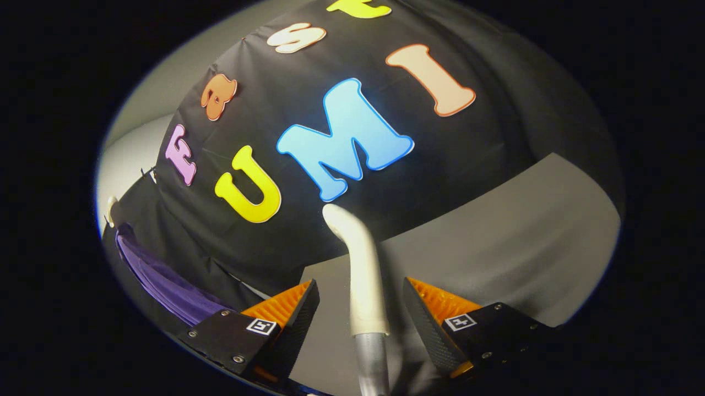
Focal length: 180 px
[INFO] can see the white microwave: false
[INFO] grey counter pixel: (x=495, y=248)
